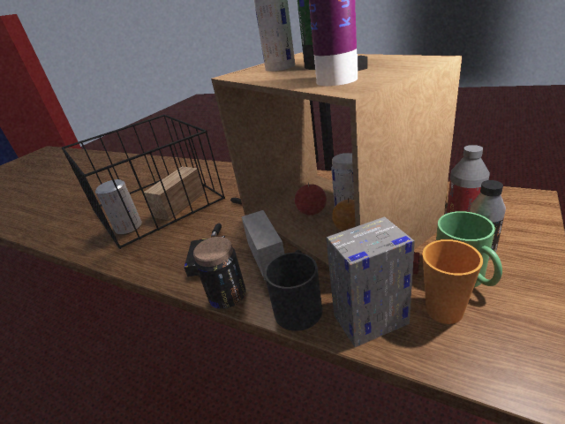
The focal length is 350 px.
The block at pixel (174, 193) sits 88.2cm from the camera.
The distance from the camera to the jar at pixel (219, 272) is 55.2cm.
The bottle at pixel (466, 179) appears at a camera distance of 62.8cm.
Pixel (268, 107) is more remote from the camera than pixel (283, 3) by 17.5cm.
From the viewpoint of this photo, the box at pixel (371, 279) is 44.3cm away.
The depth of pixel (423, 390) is 44.9cm.
